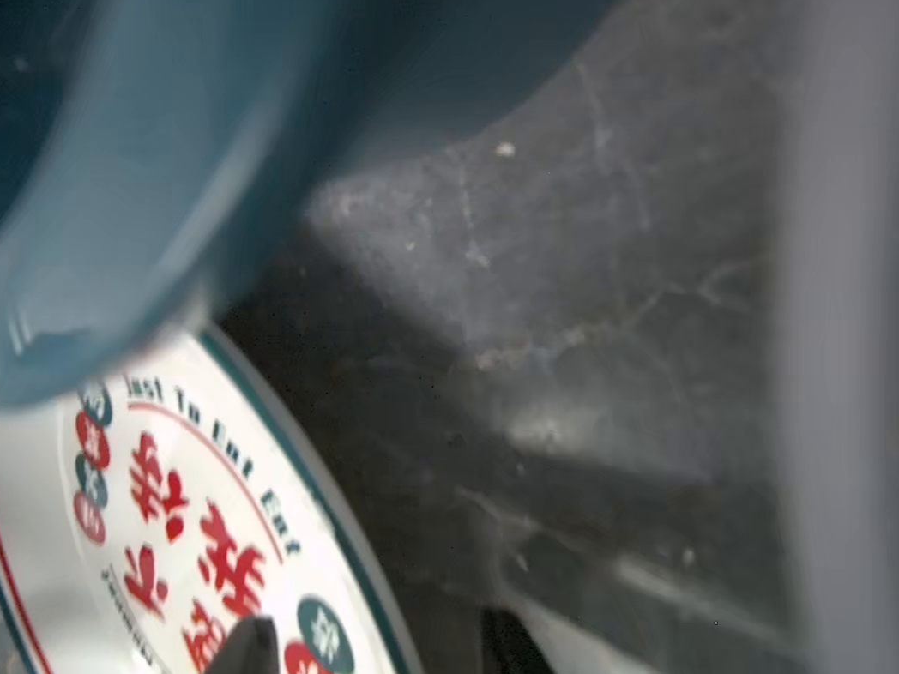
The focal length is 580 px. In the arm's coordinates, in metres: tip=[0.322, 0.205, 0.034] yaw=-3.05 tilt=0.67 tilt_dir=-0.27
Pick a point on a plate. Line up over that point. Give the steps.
Plate: at (160, 511)
Spot straight below the gripper: (397, 603)
Gap right in the image ≈ -0.087 m
Gap up in the image ≈ -0.020 m, ignoring height (the point only appears above the landing spot because of the viewpoint)
Image right, in the arm's axes = (cos(yaw), sin(yaw)) = (cos(-3.05), sin(-3.05)) = (-0.996, -0.091)
Image up, in the arm's axes = (-sin(yaw), cos(yaw)) = (0.091, -0.996)
Move = gap right · image right + gap up · image up = -0.087 · (-0.996, -0.091) + (-0.020) · (0.091, -0.996) = (0.085, 0.028) m
Target = tip + move = (0.322, 0.205) + (0.085, 0.028) = (0.407, 0.233) m
Length of the move = √(0.085² + 0.028²) = 0.089 m
Lined up already (within 0.02 m)? 0.089 ≥ 0.02, so no
